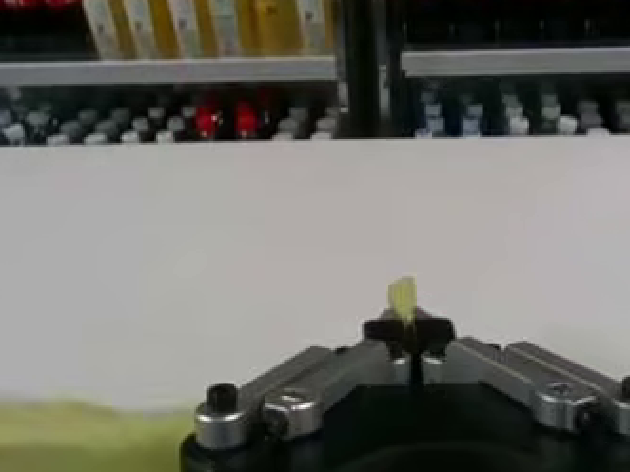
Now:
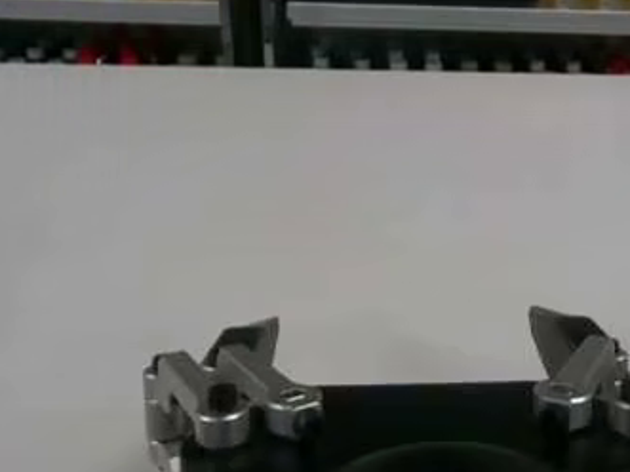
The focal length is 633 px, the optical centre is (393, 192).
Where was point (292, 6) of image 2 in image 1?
[406, 57]
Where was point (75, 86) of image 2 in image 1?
[213, 167]
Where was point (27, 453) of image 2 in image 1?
out of view
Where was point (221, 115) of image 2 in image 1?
[365, 196]
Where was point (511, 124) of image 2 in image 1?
out of view
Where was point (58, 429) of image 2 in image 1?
out of view
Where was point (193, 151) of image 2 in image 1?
[342, 242]
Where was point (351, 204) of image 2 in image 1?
[524, 308]
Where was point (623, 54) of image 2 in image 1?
out of view
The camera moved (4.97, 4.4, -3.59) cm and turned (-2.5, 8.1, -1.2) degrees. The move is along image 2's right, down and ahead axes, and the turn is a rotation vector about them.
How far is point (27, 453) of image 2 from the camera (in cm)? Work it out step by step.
Match in image 1: out of view, so can't triangulate
Depth by eye ≈ 24.5 cm
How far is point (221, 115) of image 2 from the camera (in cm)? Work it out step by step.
Match in image 1: (365, 196)
Lens distortion: small
Corrected for the turn = (365, 196) rotated by (2.5, -8.1, 1.2) degrees = (274, 167)
Shift in x = 274 − 221 = 53 px
Pixels from centre = 274 − 393 = -119 px
Depth = (focal length × move right − pixels from centre × move ahead) / shift = (633 × 4.97 − (-119) × (-3.59)) / 53 = (3146.01 − 427.21) / 53 = 2718.8 / 53 = 51.3 cm
